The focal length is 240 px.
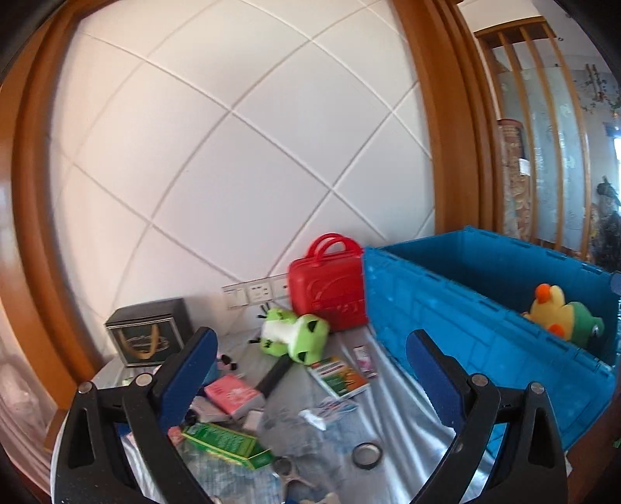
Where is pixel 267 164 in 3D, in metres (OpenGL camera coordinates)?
(-0.128, 0.299, -0.684)

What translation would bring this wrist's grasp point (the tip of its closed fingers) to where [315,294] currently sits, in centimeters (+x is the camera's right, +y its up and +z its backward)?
(1.8, -5.6, -53.2)

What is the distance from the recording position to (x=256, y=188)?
0.694m

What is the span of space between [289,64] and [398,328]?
2.797 ft

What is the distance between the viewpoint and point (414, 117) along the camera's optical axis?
30.92 inches

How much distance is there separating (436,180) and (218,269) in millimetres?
863

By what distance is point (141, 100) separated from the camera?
0.483m

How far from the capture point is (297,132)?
2.234 feet

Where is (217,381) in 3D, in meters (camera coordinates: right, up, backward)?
(-0.224, -0.292, -0.498)

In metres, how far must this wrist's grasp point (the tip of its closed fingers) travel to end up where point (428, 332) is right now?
0.315

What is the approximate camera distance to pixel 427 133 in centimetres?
82.2

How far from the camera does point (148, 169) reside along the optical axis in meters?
0.566

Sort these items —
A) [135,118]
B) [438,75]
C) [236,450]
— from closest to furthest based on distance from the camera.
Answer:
1. [236,450]
2. [135,118]
3. [438,75]

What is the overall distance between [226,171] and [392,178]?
23.48 inches

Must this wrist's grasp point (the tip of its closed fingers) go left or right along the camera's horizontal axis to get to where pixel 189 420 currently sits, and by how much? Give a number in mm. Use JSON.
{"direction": "left", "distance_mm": 237}

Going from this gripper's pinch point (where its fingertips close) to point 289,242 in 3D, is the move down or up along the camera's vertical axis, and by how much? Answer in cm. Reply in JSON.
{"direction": "up", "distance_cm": 9.7}

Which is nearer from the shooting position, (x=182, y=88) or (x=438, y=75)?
(x=182, y=88)

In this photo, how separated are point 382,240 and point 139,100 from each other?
3.335ft

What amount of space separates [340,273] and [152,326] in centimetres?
57.6

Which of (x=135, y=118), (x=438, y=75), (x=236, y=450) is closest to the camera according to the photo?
(x=236, y=450)

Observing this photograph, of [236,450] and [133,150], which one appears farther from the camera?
[133,150]

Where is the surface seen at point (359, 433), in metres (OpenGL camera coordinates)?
(0.101, -0.347, -0.382)

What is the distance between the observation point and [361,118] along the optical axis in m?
0.728

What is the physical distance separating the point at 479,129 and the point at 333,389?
3.704 ft

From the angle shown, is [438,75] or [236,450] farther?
[438,75]

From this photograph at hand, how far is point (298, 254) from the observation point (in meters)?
0.793

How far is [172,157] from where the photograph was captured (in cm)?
58.3
